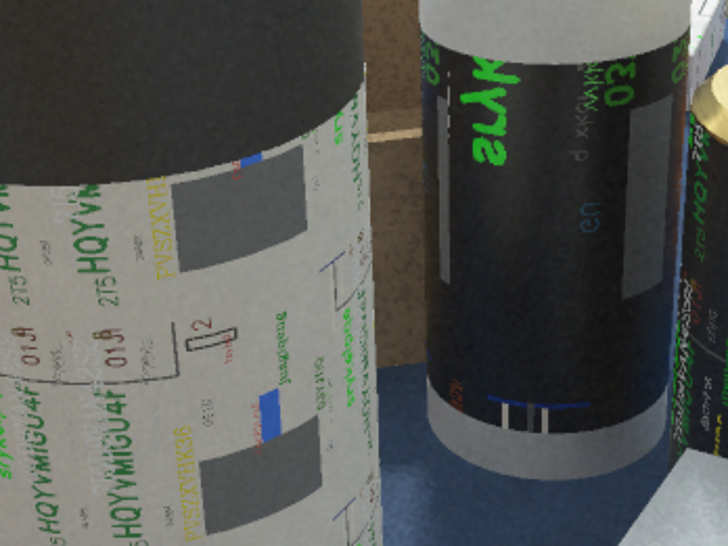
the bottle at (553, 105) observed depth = 37.7 cm
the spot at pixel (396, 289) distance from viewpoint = 47.1 cm
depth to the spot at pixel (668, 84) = 38.7 cm
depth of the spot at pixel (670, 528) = 32.8 cm
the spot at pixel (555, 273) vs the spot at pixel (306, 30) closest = the spot at pixel (306, 30)
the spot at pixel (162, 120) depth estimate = 23.3 cm
